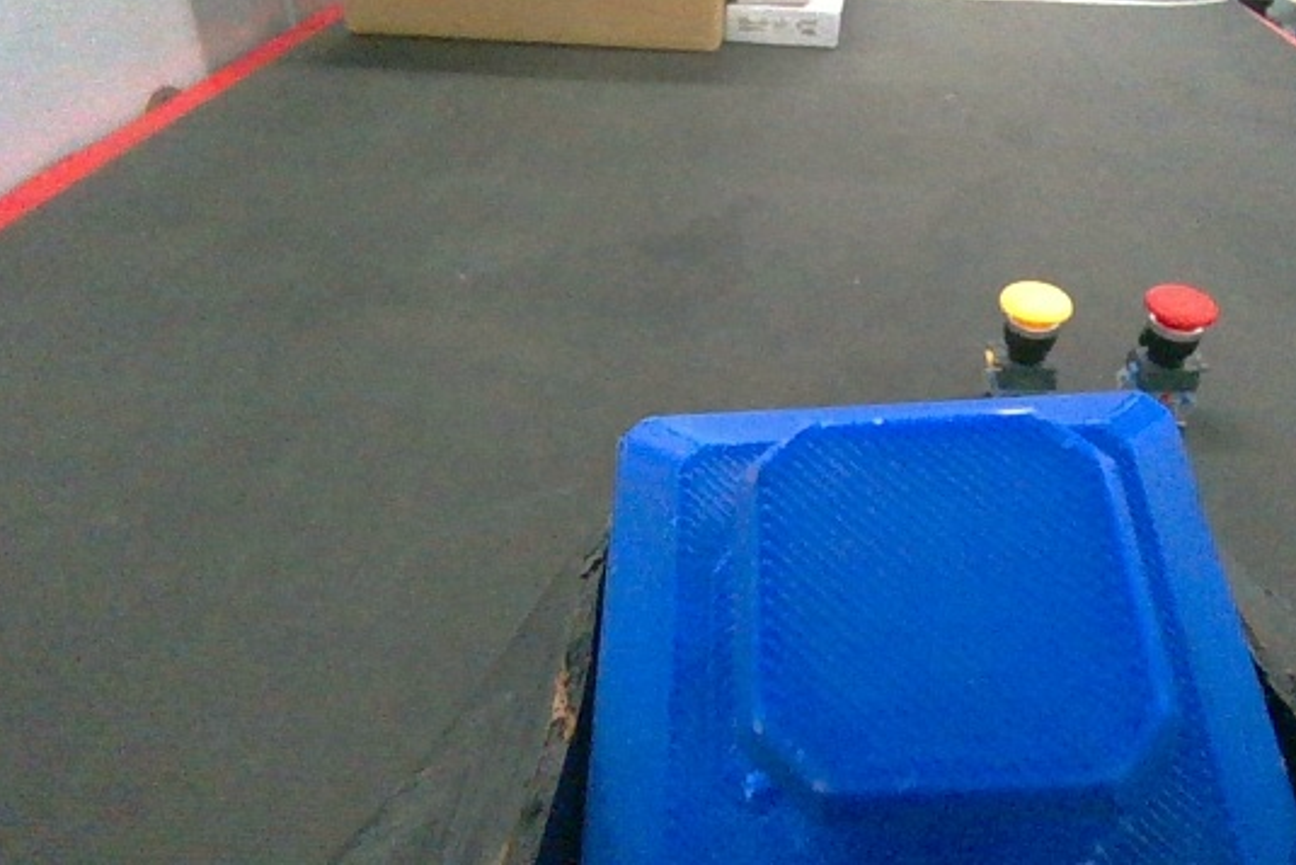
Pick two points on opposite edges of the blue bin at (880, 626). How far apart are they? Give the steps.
Actual size: about 4.7 cm
Edge pixels: (599, 626), (1241, 626)
Size in the image = 1241 - 599 = 642 px
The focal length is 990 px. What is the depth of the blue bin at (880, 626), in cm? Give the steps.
Depth = focal length * actual size / size in the image = 990 * 4.7 / 642 = 7.2 cm
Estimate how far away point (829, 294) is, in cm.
68.9
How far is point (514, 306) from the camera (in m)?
0.662
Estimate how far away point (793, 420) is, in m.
0.077
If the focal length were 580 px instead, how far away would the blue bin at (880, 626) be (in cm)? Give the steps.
Depth = focal length * actual size / size in the image = 580 * 4.7 / 642 = 4.2 cm
